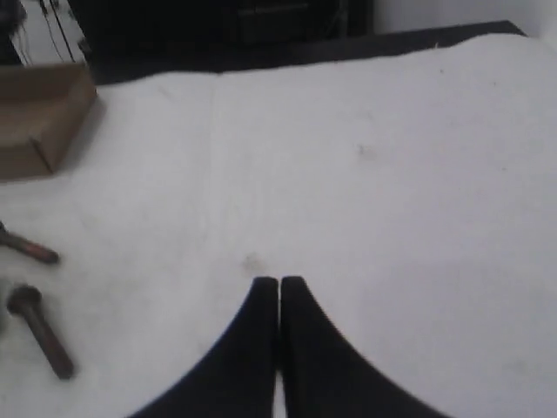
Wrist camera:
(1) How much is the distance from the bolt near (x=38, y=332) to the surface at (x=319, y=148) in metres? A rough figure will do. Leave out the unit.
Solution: 0.25
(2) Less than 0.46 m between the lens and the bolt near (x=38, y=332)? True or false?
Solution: true
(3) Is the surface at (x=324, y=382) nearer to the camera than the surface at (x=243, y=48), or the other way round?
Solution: surface at (x=324, y=382)
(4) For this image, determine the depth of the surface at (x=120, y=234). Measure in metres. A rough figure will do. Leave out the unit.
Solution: 0.33
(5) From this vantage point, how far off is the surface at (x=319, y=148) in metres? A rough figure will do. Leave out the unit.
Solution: 0.39
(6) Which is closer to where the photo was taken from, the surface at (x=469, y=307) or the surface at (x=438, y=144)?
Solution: surface at (x=469, y=307)
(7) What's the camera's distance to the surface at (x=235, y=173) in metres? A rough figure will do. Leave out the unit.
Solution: 0.37
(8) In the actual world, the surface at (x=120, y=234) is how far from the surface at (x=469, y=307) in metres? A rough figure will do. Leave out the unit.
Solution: 0.25
